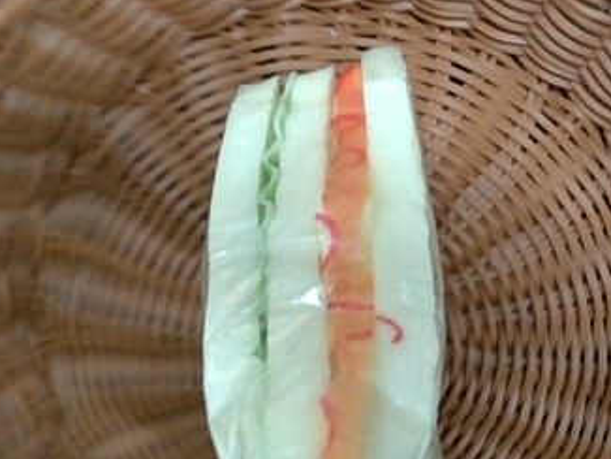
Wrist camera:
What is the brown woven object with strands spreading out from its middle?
It is a woven basket.
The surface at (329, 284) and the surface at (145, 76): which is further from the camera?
surface at (145, 76)
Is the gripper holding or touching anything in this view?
No gripper fingers can be seen, so nothing is seen being held or touched by them.
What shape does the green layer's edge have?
Wavy and ruffled
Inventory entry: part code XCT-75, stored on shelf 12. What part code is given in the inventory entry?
XCT-75
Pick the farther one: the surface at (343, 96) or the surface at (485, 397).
surface at (485, 397)
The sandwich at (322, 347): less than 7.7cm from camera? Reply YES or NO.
NO
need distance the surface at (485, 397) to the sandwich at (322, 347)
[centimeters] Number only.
11.6
